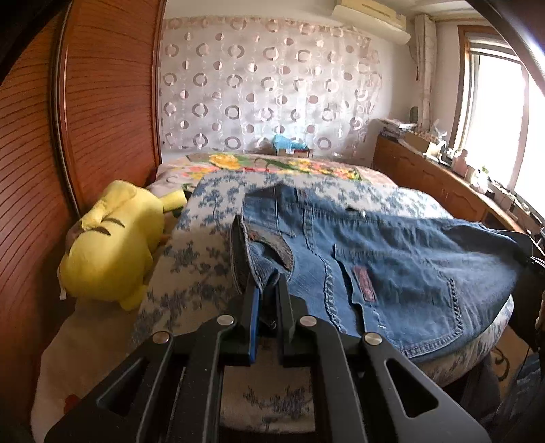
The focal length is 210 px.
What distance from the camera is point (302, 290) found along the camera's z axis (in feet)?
0.546

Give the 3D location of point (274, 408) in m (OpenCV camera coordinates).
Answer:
(0.005, 0.143, 0.122)

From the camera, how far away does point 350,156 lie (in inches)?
79.30

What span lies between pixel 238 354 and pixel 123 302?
433mm

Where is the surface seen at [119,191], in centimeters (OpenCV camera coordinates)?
(-35.9, -9.0, 41.3)

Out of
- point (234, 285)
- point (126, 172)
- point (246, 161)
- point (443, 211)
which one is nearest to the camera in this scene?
point (234, 285)

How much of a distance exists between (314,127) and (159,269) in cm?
202.8

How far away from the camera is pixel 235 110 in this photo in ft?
5.579

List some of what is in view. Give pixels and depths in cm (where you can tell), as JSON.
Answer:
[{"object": "wooden wardrobe", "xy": [102, 102]}, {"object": "yellow plush toy", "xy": [109, 245], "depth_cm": 32.2}, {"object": "blue-flowered quilt", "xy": [204, 239], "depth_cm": 28.1}]

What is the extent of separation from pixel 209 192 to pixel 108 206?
26.0 cm

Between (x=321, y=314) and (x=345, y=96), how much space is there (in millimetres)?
2148

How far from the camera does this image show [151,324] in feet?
0.553

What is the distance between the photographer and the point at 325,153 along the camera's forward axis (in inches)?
78.69

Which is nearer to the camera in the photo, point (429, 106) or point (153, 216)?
point (153, 216)

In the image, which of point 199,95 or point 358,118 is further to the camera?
point 358,118

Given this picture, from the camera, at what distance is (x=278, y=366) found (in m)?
0.151

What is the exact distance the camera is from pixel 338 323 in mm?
147

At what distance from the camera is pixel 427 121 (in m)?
1.430
